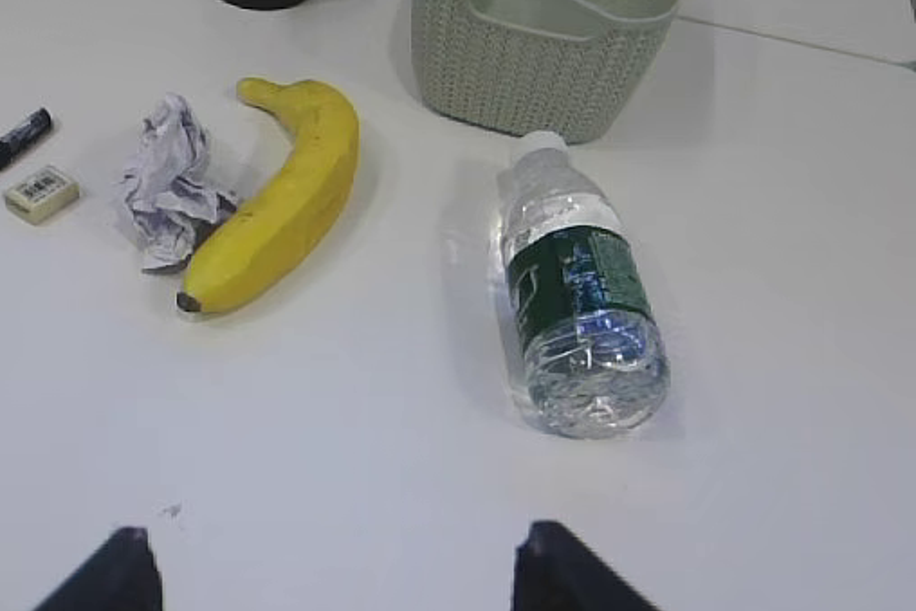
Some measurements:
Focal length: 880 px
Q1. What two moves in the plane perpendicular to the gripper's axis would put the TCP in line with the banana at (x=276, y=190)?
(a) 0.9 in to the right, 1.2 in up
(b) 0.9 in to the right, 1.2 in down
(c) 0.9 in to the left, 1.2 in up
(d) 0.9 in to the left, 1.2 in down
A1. (d) 0.9 in to the left, 1.2 in down

